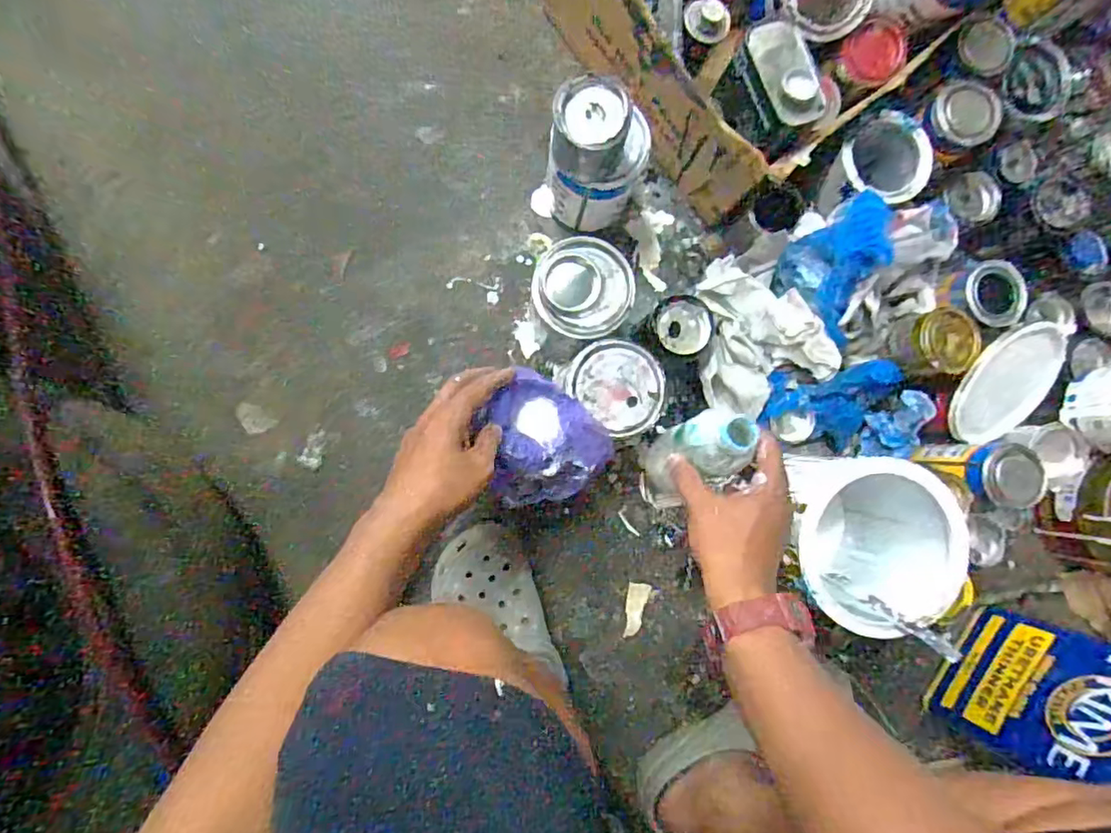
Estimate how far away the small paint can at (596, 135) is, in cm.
56.0
